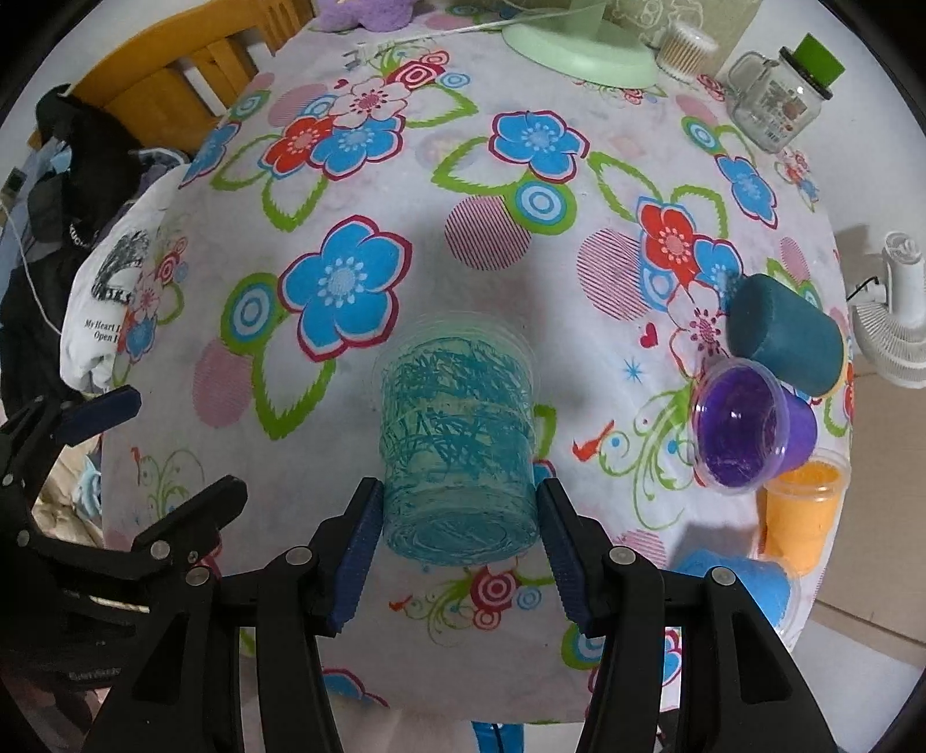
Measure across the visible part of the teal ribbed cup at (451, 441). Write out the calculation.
Actual span ≈ 5.5 cm
Edge pixels: (379, 444), (533, 438)
Span in pixels = √((533 - 379)² + (444 - 438)²) = 154 px
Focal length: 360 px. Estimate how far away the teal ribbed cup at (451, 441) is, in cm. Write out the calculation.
Depth = focal length · actual span / span in pixels = 360 · 5.5 / 154 = 12.9 cm
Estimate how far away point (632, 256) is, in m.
0.204
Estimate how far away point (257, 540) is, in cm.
19.0
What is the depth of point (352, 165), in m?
0.212
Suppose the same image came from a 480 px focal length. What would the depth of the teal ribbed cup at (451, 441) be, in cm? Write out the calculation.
Depth = focal length · actual span / span in pixels = 480 · 5.5 / 154 = 17.1 cm
